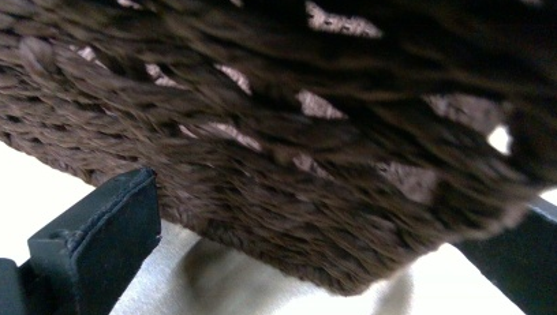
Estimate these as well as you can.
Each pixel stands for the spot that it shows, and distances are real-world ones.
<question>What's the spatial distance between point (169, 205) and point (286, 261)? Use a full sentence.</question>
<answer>The segment joining point (169, 205) and point (286, 261) has a length of 4.3 cm.</answer>
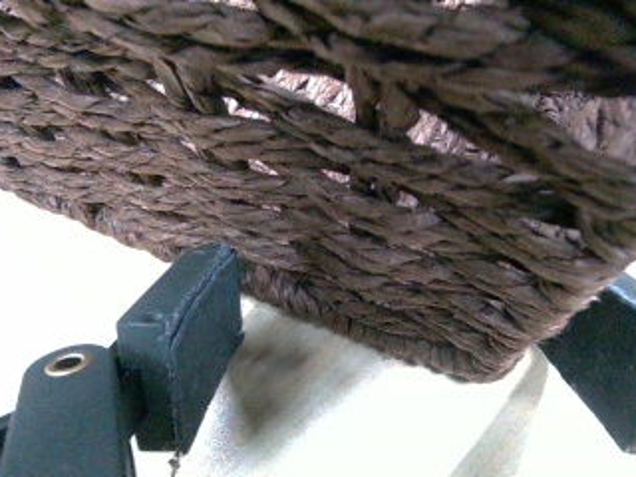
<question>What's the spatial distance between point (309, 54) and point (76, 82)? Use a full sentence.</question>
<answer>The segment joining point (309, 54) and point (76, 82) has a length of 4.4 cm.</answer>
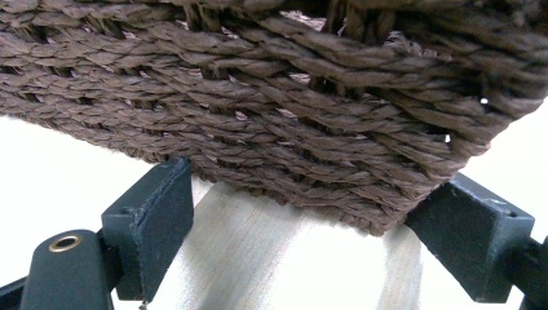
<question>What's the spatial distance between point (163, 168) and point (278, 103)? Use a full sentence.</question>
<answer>The segment joining point (163, 168) and point (278, 103) has a length of 4.0 cm.</answer>
